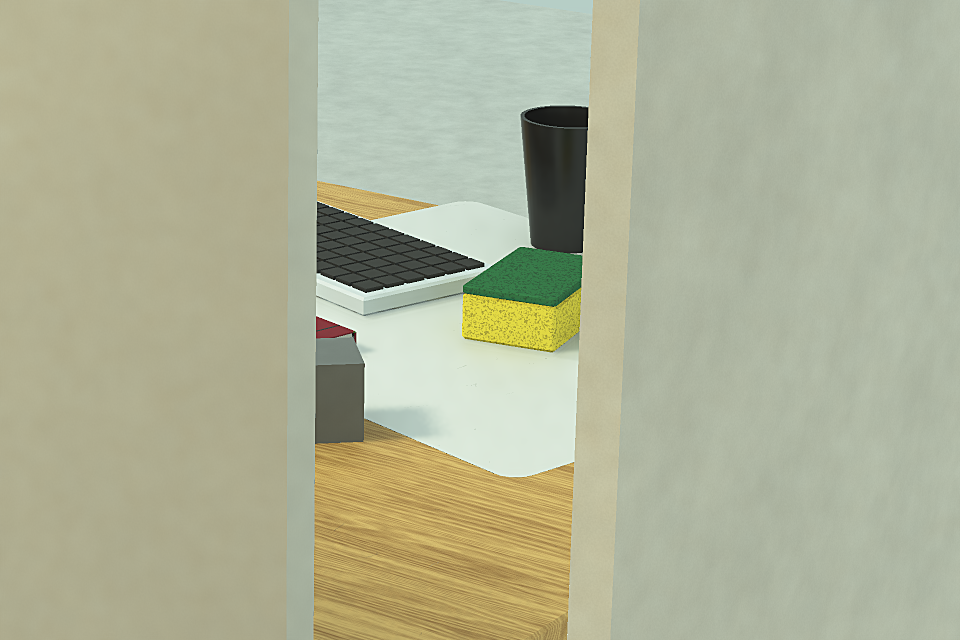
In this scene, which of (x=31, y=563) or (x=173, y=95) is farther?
(x=31, y=563)

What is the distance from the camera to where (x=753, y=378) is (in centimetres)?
110.8

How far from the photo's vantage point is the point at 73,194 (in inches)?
44.97

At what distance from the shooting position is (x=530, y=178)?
200.6 centimetres

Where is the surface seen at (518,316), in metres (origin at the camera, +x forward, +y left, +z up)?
(1.786, -0.026, 0.002)

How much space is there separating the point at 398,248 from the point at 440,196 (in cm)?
325.1

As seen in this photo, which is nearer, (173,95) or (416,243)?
(173,95)

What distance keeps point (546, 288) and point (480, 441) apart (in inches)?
8.09

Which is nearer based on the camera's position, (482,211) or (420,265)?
(420,265)

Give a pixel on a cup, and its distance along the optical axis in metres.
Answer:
(555, 175), 1.989 metres

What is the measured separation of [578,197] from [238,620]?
2.930 feet

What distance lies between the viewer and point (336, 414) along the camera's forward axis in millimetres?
1605

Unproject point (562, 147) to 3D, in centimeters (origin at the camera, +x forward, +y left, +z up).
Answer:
(197.8, -6.3, 13.1)

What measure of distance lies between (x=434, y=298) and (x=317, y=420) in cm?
30.3

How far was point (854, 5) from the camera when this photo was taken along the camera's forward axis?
1.122 meters

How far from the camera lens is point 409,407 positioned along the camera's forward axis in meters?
1.675

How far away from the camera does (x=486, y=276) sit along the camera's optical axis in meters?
1.818

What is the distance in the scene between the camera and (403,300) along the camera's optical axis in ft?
6.136
